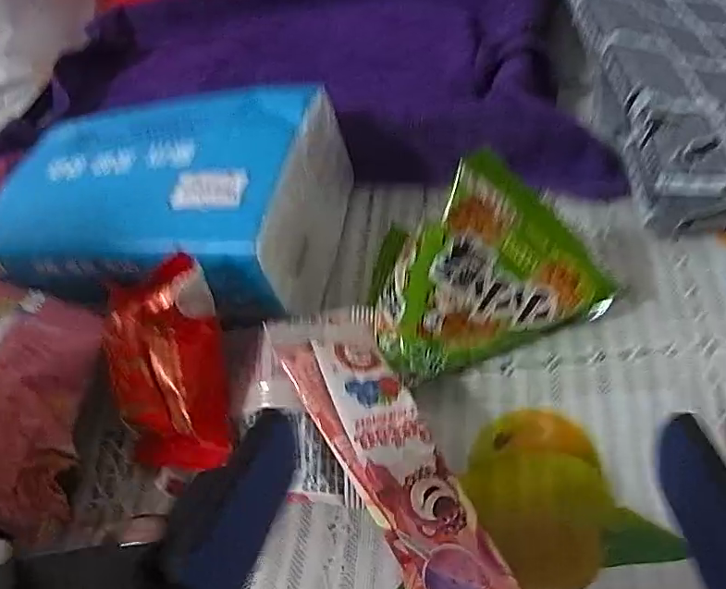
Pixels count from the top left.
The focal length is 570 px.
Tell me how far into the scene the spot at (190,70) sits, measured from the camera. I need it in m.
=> 0.368 m
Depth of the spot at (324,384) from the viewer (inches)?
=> 6.3 in
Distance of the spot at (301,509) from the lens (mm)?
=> 168 mm
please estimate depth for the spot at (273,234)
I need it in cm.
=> 17.2 cm
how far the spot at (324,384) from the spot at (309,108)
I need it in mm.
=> 101 mm
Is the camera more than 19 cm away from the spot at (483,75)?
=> yes
